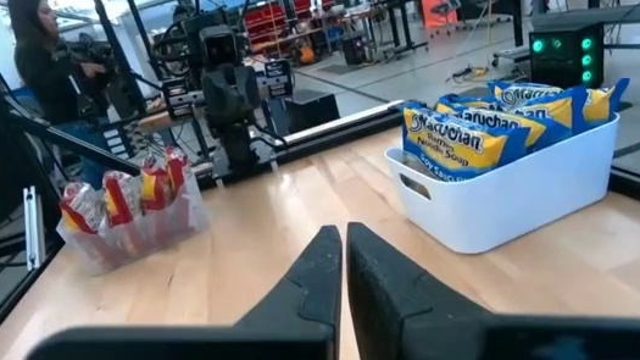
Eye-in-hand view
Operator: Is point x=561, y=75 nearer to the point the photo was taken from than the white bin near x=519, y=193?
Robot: no
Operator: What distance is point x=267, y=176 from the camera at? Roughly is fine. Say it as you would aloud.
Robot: seventy-two centimetres
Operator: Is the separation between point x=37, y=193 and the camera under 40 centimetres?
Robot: no
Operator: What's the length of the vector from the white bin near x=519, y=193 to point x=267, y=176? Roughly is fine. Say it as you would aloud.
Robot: forty-five centimetres
